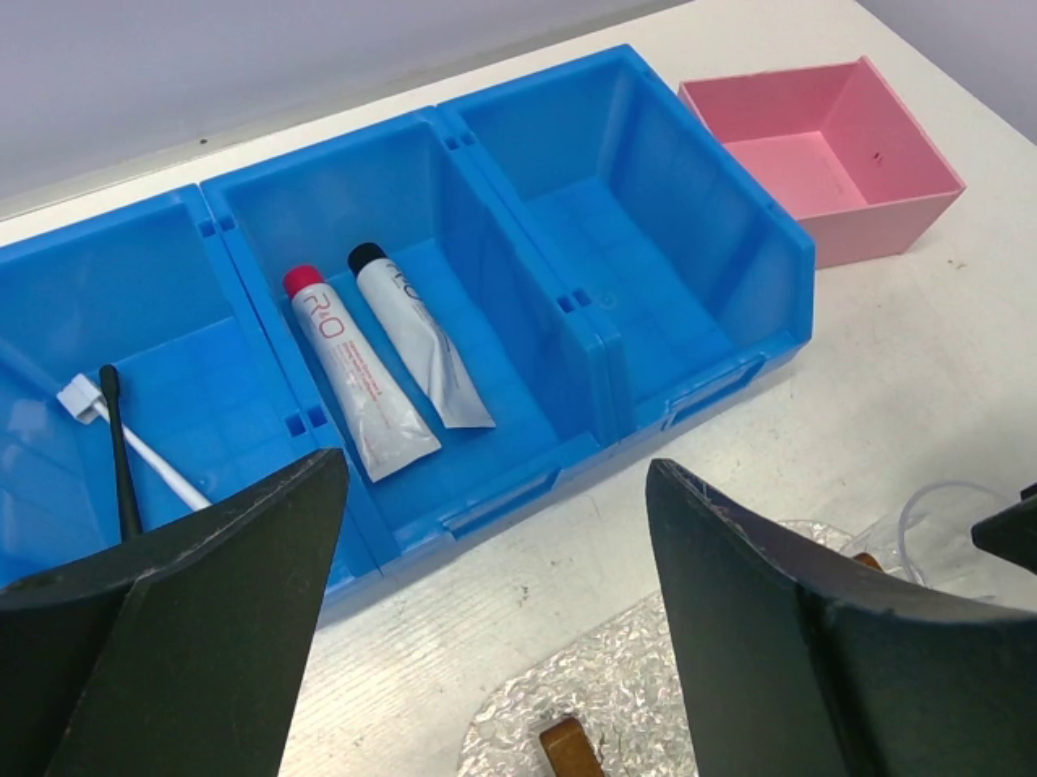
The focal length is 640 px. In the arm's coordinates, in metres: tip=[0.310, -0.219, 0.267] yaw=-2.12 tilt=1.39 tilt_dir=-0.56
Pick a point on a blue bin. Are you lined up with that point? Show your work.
Blue bin: pixel (394, 185)
Where the gripper would land, going straight down: (477, 635)
Offset right in the picture ≈ -0.069 m
Offset up in the picture ≈ 0.271 m
Picture right, in the arm's axes = (cos(yaw), sin(yaw)) = (cos(-2.12), sin(-2.12)) = (-0.522, -0.853)
Picture up, in the arm's axes = (-sin(yaw), cos(yaw)) = (0.853, -0.522)
Move = offset right · picture right + offset up · picture up = -0.069 · (-0.522, -0.853) + 0.271 · (0.853, -0.522) = (0.267, -0.083) m
Target = tip + move = (0.310, -0.219) + (0.267, -0.083) = (0.577, -0.302) m
Length of the move = √(0.267² + (-0.083)²) = 0.280 m
Lined up (within 0.02 m)? 0.280 ≥ 0.02, so no
